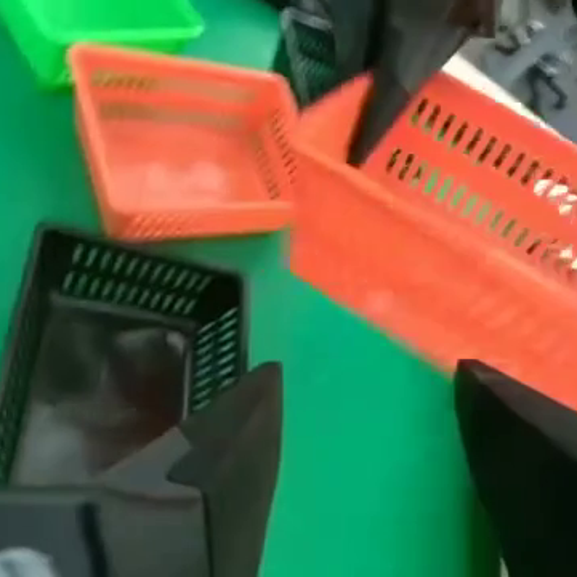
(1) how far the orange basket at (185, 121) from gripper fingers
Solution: roughly 322 millimeters
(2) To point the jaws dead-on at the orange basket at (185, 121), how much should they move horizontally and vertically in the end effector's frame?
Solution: left 107 millimeters, up 40 millimeters
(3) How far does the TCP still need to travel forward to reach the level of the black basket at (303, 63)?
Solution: roughly 387 millimeters
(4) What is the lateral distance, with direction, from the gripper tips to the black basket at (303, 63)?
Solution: left 22 millimeters
